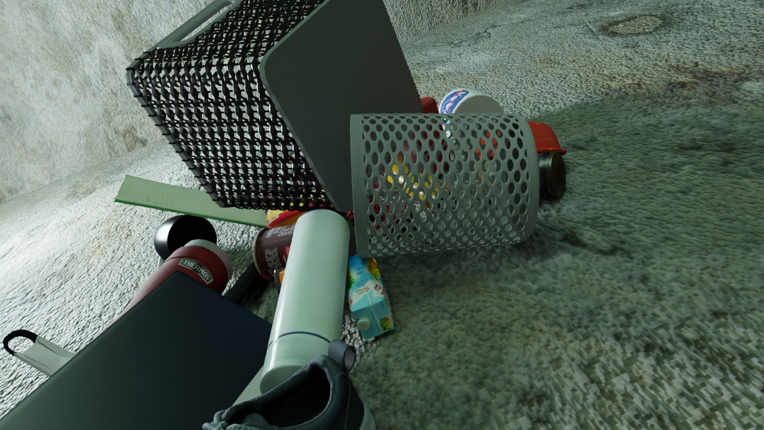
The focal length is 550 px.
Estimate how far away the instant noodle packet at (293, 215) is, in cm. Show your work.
Edge pixels: (265, 219), (330, 204)
Actual span parallel to the image plane ~ 11.6 cm
Span in pixels = sqrt((330 - 265)**2 + (219 - 204)**2) = 67 px
Distance from the camera = focal length * actual span / span in pixels = 550 * 11.6 / 67 = 95.2 cm
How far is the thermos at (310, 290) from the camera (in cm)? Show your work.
Edge pixels: (318, 209), (278, 384)
Actual span parallel to the image plane ~ 18.0 cm
Span in pixels = sqrt((318 - 278)**2 + (384 - 209)**2) = 180 px
Distance from the camera = focal length * actual span / span in pixels = 550 * 18.0 / 180 = 55.0 cm
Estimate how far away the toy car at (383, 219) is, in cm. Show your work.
Edge pixels: (354, 219), (421, 219)
Actual span parallel to the image plane ~ 9.1 cm
Span in pixels = 421 - 354 = 67 px
Distance from the camera = focal length * actual span / span in pixels = 550 * 9.1 / 67 = 74.7 cm
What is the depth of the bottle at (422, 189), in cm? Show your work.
Edge pixels: (379, 185), (465, 185)
Actual span parallel to the image plane ~ 12.4 cm
Span in pixels = 465 - 379 = 86 px
Distance from the camera = focal length * actual span / span in pixels = 550 * 12.4 / 86 = 79.3 cm
